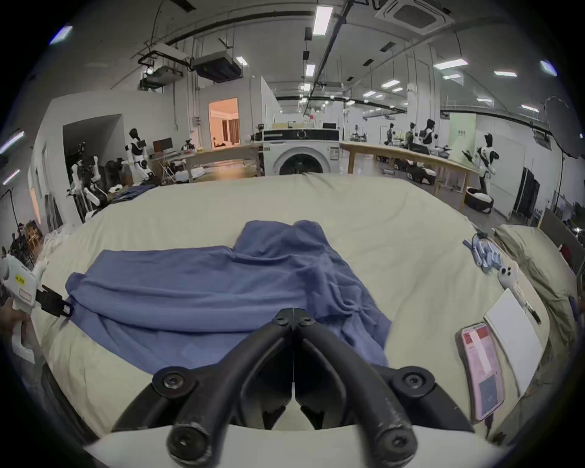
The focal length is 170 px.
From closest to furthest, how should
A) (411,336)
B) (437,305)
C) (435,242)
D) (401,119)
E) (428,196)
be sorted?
(411,336)
(437,305)
(435,242)
(428,196)
(401,119)

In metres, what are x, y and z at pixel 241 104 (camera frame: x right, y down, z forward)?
(-1.739, -4.443, 4.676)

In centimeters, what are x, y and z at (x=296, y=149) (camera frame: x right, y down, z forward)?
(3.4, -63.3, 120.3)

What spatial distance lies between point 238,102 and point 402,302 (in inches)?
264.01

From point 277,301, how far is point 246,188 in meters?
0.59

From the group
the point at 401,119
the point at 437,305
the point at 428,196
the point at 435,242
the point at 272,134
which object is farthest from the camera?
the point at 401,119

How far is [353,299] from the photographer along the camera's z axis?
0.22 metres

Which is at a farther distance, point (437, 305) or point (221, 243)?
point (221, 243)

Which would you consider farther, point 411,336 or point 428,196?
point 428,196

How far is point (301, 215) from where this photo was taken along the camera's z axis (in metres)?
0.46

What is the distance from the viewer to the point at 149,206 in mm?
610

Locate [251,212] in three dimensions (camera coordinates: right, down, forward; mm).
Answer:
(-119, -64, 492)

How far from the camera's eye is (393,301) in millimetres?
224

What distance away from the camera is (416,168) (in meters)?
3.07

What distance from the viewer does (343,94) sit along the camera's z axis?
587.7cm

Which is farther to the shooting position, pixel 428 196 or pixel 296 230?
pixel 428 196

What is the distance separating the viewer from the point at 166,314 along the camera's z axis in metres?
0.20

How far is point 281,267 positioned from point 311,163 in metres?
1.19

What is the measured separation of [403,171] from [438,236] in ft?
16.12

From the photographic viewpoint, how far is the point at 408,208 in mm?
510

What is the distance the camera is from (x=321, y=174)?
0.87 meters

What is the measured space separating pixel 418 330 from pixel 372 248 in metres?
0.19

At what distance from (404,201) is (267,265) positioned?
0.57 m
